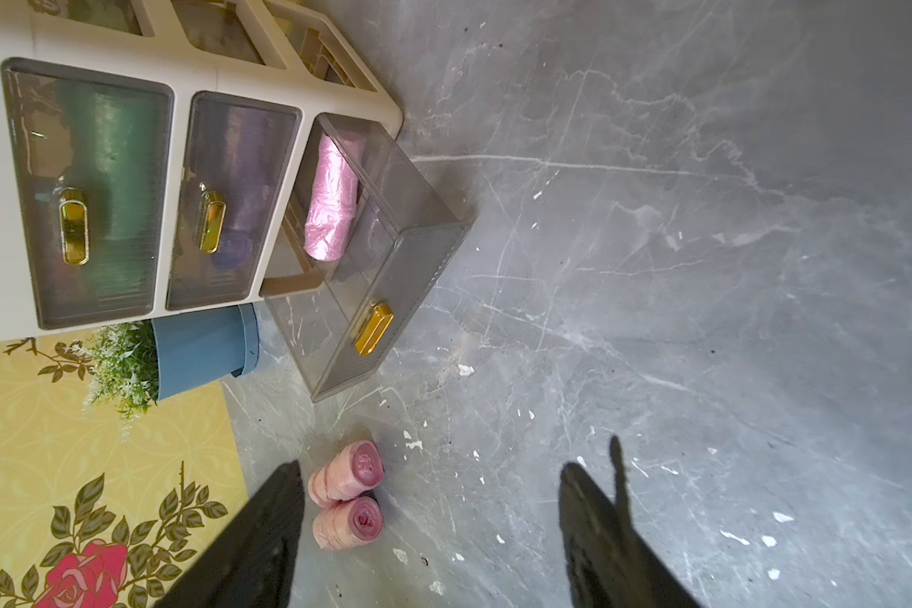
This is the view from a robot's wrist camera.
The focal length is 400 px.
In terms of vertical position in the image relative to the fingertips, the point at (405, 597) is further down.
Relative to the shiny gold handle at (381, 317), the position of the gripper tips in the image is lower.
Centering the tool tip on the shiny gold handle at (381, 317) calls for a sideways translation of 1.1 inches to the left.
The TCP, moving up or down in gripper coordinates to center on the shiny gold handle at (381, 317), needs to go 2.9 inches down.
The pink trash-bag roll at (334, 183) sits 10.7 inches from the gripper's fingertips.
